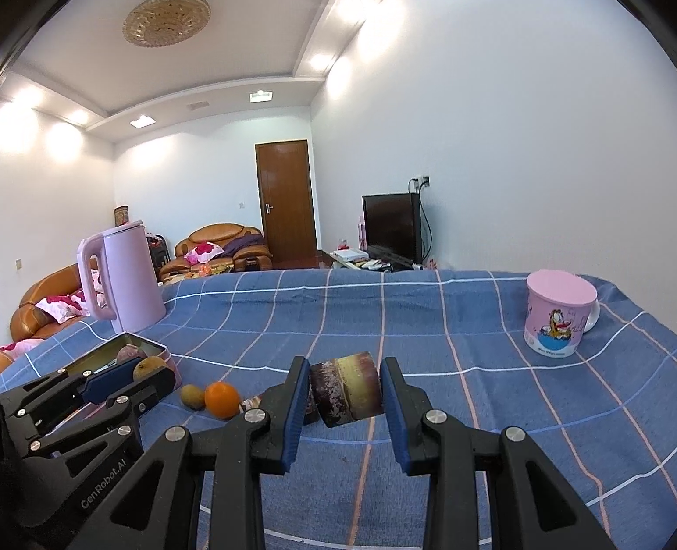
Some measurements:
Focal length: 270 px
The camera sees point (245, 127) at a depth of 3.8 m.
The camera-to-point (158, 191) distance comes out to 3.5 m.
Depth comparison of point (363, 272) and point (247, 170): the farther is point (247, 170).
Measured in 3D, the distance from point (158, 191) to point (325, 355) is 4.6 m.
